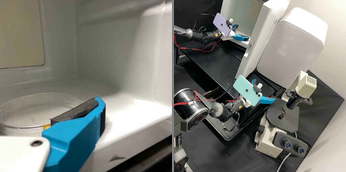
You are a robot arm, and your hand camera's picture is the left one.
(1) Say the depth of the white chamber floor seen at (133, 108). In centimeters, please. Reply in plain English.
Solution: The range from the camera to the white chamber floor seen at (133, 108) is 22.3 cm.
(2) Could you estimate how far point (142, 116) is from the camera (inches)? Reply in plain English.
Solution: The distance from the camera to point (142, 116) is 7.8 in.
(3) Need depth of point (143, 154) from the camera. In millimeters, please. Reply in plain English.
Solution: Measured from the camera, point (143, 154) is 197 mm away.
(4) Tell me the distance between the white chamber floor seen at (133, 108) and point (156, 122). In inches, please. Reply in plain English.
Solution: Measured in 3D, the distance from the white chamber floor seen at (133, 108) to point (156, 122) is 1.5 in.
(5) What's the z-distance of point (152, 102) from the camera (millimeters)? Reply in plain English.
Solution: Point (152, 102) lies at roughly 229 mm from the camera.
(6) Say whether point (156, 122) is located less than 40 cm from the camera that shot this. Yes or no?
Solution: Yes
